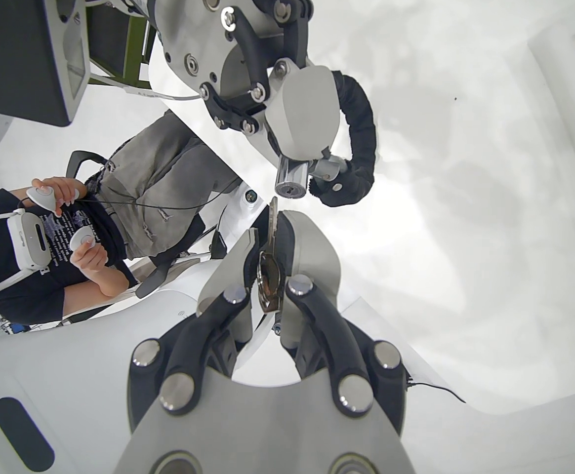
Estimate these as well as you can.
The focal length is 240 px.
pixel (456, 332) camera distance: 15.6 inches.
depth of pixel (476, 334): 15.0 inches.
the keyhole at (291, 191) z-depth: 5.5 inches.
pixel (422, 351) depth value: 17.2 inches.
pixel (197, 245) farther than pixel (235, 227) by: 10.3 inches.
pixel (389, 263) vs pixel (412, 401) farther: Pixel (412, 401).
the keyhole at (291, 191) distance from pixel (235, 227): 31.7 inches.
